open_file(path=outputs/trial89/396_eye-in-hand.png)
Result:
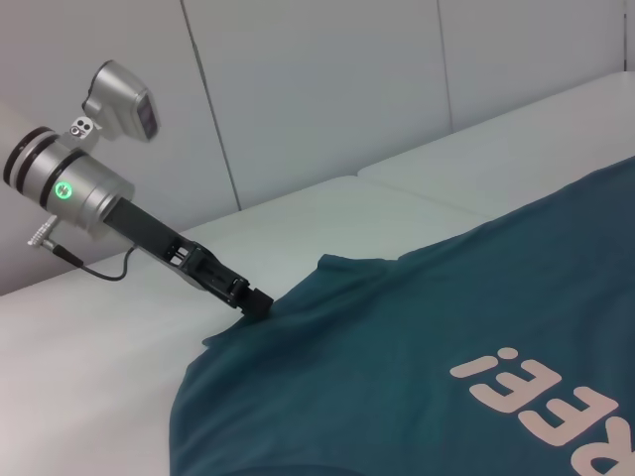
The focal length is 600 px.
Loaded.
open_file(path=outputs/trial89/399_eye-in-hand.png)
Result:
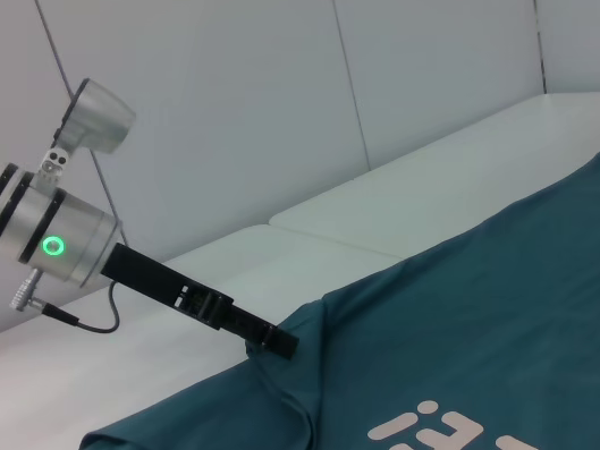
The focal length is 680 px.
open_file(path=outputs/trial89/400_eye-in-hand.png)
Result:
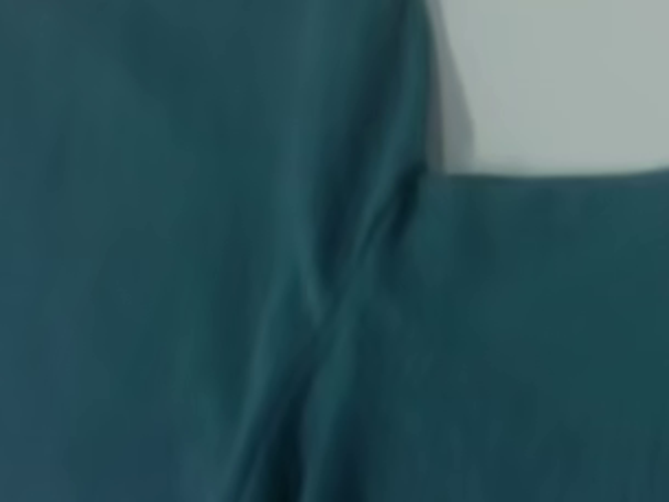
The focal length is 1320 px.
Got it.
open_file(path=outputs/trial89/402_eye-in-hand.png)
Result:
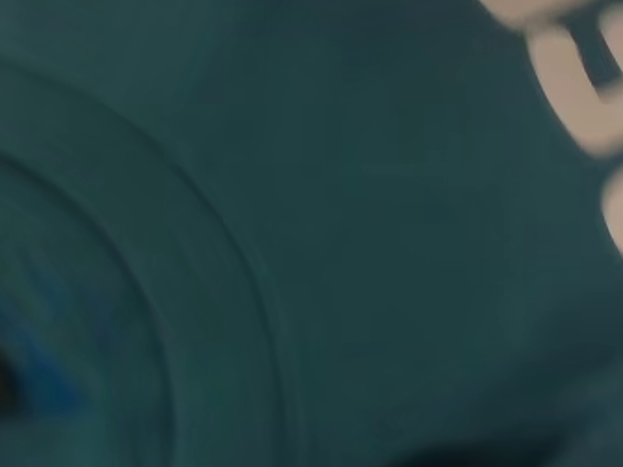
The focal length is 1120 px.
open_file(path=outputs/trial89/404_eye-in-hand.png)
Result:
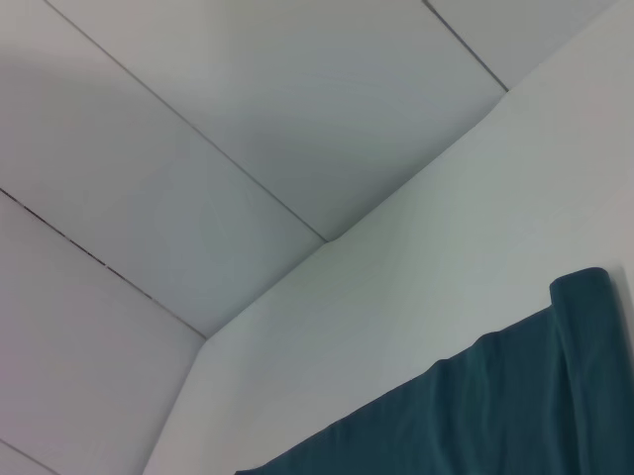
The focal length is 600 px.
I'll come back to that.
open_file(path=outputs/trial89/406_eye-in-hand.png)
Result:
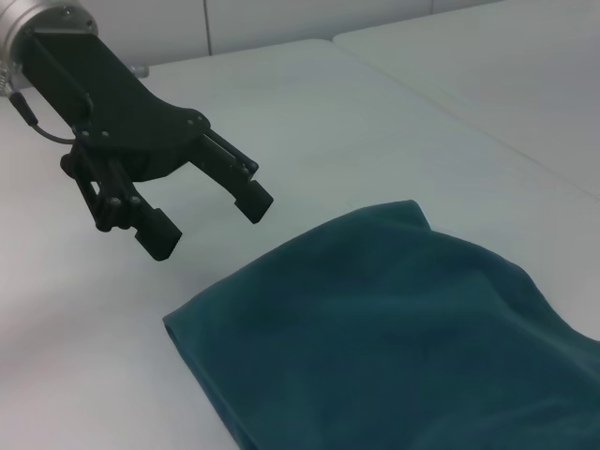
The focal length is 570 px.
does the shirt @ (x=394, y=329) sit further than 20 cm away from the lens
yes
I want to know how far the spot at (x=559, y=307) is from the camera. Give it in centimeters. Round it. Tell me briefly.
Depth: 40 cm.
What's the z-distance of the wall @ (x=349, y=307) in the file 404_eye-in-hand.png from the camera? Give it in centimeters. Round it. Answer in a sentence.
That's 81 cm.
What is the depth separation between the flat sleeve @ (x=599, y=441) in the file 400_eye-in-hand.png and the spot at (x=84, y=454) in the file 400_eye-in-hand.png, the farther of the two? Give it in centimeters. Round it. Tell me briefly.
About 6 cm further away.
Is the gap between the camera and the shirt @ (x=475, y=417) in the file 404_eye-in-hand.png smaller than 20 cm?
no
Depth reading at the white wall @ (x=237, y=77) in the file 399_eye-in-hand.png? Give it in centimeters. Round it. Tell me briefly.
Around 94 cm.
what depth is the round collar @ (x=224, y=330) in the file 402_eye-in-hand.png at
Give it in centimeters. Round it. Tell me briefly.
About 25 cm from the camera.
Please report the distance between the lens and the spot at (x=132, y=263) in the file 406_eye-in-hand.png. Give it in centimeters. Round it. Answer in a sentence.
It's 45 cm away.
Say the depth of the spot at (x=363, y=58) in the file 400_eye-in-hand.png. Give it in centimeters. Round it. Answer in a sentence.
That's 31 cm.
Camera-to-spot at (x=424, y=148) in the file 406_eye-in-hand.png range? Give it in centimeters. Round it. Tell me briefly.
Estimated at 59 cm.
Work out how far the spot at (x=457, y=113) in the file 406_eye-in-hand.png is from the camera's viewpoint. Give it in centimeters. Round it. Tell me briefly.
66 cm, roughly.
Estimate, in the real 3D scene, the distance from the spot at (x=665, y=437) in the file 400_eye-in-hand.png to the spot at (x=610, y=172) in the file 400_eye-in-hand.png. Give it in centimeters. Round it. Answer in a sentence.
It comes to 6 cm.
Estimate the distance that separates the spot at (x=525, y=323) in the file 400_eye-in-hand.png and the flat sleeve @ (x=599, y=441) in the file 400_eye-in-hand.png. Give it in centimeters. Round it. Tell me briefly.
roughly 3 cm
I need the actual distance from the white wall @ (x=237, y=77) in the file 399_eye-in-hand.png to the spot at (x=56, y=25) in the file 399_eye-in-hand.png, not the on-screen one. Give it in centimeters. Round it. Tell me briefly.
About 23 cm apart.
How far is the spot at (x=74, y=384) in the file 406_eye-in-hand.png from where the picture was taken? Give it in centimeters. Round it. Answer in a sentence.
The spot at (x=74, y=384) in the file 406_eye-in-hand.png sits about 36 cm away.
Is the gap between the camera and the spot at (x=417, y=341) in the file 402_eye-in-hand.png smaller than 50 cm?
yes
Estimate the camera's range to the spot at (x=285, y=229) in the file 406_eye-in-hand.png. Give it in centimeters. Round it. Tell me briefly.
Approximately 48 cm.
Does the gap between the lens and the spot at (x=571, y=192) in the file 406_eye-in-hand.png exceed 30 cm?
yes
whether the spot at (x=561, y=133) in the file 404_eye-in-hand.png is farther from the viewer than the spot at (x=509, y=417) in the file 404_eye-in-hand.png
yes
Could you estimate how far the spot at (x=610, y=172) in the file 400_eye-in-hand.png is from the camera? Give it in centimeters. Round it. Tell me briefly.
Roughly 27 cm from the viewpoint.
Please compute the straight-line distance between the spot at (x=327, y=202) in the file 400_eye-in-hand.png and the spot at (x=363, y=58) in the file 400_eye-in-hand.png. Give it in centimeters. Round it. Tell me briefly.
Roughly 4 cm.
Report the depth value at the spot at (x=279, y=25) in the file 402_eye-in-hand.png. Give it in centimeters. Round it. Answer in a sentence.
The spot at (x=279, y=25) in the file 402_eye-in-hand.png sits about 28 cm away.
